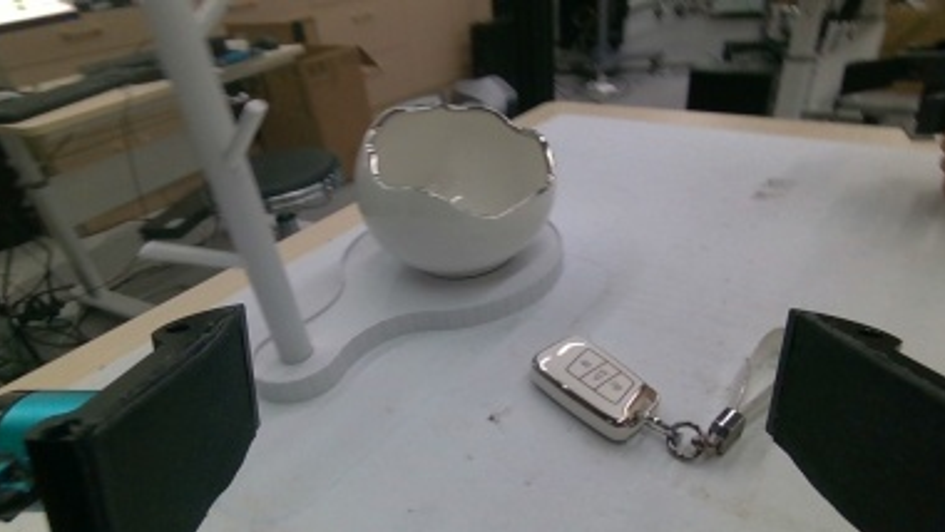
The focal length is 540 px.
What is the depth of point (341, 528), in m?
0.24
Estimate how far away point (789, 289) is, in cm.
34.5
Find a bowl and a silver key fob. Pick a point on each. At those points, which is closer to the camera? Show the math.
Bowl: pixel (456, 180), depth ≈ 41.9 cm
Silver key fob: pixel (575, 371), depth ≈ 28.2 cm
Compare the depths: 28.2 < 41.9
Closer: silver key fob
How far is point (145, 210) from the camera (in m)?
1.88
